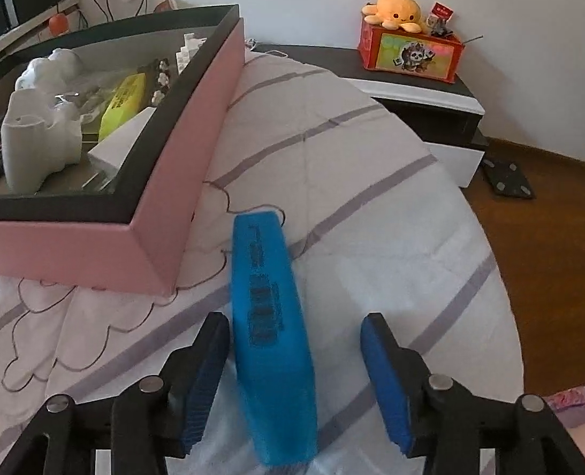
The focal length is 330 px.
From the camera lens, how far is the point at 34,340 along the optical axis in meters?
0.110

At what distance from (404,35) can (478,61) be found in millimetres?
474

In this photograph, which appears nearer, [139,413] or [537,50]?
[139,413]

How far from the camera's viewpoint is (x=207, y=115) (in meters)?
0.165

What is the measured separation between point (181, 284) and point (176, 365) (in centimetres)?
5.3

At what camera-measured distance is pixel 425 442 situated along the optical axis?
60 mm

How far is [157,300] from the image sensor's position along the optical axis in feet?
0.413

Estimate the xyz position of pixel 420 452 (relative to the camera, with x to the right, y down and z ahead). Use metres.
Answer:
(0.030, 0.050, 0.060)

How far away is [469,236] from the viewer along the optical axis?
15.1 centimetres

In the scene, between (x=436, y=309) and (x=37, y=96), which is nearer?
(x=436, y=309)

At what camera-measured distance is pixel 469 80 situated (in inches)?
44.30

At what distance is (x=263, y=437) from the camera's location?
0.086 meters

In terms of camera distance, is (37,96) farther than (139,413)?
Yes

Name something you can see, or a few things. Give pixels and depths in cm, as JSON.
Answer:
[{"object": "pink box", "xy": [58, 242], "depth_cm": 10.2}, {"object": "flat blue box", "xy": [269, 327], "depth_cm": 10.5}]

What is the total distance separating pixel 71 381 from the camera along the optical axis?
0.333ft

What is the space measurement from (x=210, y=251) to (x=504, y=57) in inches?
57.92

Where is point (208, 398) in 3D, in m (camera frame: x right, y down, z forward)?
(-0.024, 0.047, 0.086)

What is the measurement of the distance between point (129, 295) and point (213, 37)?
0.159 meters
